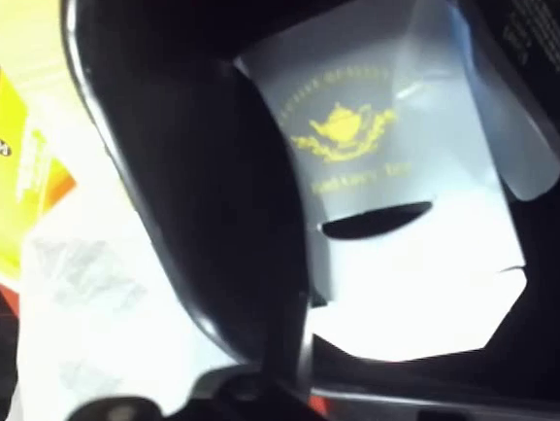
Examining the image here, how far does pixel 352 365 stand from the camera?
0.171 m

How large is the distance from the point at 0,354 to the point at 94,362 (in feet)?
5.735

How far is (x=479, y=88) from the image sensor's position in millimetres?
147

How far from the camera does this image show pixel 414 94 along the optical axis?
0.148 m

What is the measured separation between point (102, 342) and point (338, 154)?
17.08 inches

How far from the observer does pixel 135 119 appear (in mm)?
150

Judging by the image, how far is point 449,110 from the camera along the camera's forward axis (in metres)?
0.147

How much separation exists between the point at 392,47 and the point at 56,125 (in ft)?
0.940

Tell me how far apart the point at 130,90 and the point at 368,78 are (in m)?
0.048

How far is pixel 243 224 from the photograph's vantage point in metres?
0.167

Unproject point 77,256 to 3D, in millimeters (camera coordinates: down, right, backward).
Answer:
(36, -156, -583)

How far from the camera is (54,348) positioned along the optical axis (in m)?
0.568

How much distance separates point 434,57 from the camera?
0.145 metres

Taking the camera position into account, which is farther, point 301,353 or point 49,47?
point 49,47

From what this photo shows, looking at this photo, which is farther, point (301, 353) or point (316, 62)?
point (316, 62)

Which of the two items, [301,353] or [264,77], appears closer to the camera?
[301,353]

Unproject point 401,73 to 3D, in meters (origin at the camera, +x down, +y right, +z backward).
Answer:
(-0.029, 0.025, -0.147)
